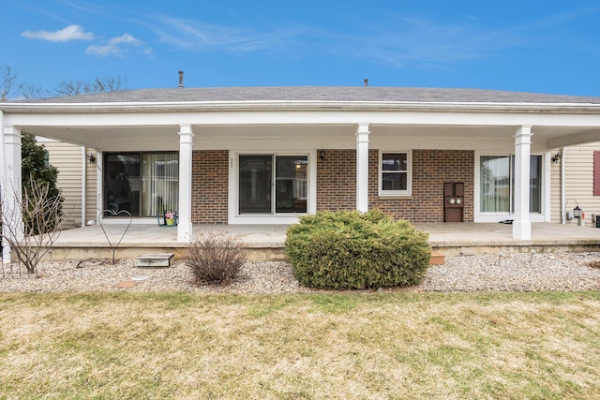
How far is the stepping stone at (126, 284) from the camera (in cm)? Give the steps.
Edge pixels: (114, 284), (136, 284)
True span ≈ 31.4 cm
Span in the image = 136 - 114 = 22 px
Focal length ≈ 320 px
Depth = focal length × true span / span in the image = 320 × 31.4 / 22 = 456.7 cm
